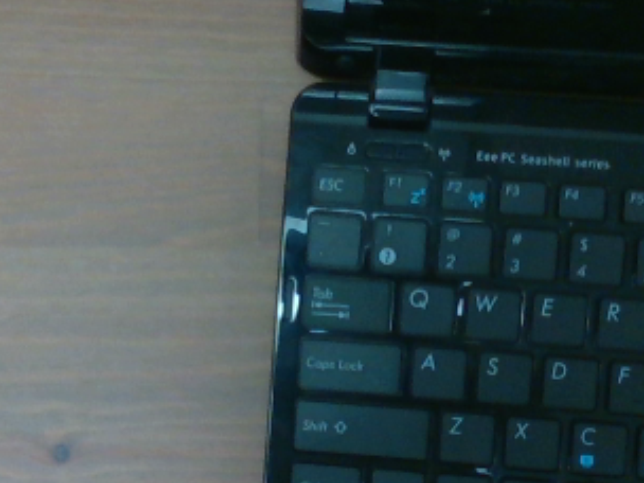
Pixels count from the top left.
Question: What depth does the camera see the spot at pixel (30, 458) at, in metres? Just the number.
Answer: 0.332

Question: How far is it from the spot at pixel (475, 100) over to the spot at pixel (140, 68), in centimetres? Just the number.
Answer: 9.2

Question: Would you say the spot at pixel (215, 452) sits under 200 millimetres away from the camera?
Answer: no

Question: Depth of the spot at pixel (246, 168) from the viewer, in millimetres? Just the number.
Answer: 340

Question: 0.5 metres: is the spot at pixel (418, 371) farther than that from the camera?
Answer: no

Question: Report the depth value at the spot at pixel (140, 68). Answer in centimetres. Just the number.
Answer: 34.1

